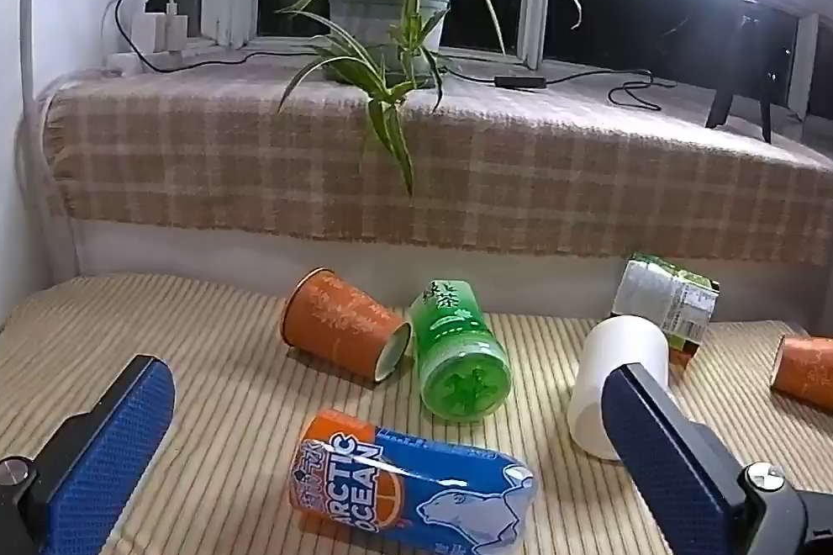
Input: Looking at the picture, what's the actual width of the green bottle? No need to be exact.
Output: around 59 mm
Input: Which sits closer to the camera, the labelled can at (458, 503) or the green bottle, in this frame?
Output: the labelled can
